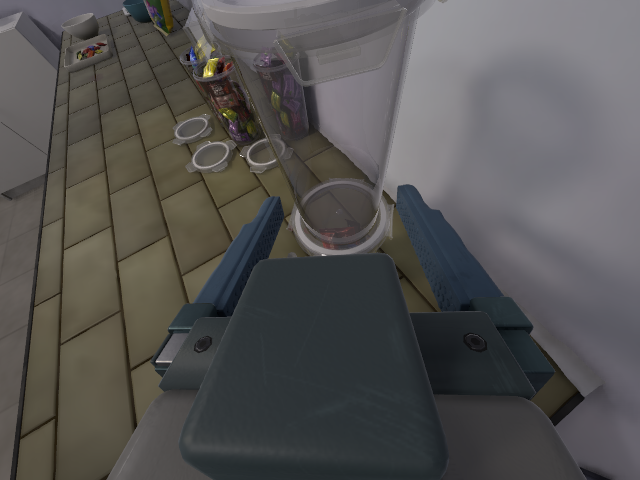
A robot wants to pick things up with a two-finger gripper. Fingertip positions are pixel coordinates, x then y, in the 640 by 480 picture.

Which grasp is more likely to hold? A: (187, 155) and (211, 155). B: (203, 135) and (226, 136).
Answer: A

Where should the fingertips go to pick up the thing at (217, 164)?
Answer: [[187, 157], [211, 159]]

